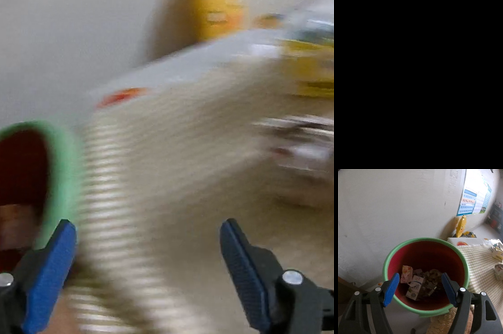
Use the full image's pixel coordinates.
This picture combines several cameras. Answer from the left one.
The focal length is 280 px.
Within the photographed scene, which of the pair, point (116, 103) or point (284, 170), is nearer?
point (284, 170)

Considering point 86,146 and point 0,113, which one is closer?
point 86,146

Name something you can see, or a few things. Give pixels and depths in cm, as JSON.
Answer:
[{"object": "bin", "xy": [60, 159], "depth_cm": 26.0}, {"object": "yellow carton", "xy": [328, 69], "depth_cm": 22.7}, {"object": "cloth", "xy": [196, 186], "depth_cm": 25.1}]

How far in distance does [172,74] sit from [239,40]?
10.7cm

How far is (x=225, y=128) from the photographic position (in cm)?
27.4

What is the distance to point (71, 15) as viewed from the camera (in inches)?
18.23

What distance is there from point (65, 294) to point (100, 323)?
0.051 m

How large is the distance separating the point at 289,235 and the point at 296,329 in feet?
0.542

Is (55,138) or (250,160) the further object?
(55,138)

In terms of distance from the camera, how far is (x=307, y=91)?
25.6cm

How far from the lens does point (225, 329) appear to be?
7.17 inches

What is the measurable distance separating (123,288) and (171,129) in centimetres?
16.6

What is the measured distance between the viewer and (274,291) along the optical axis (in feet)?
0.240

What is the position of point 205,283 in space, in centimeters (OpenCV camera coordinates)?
(3.1, 9.3, 20.5)

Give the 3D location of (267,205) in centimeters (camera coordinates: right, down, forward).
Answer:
(8.6, 3.4, 22.4)

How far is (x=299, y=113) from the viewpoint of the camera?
10.15 inches

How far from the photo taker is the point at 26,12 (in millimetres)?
398

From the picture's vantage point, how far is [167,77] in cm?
33.6
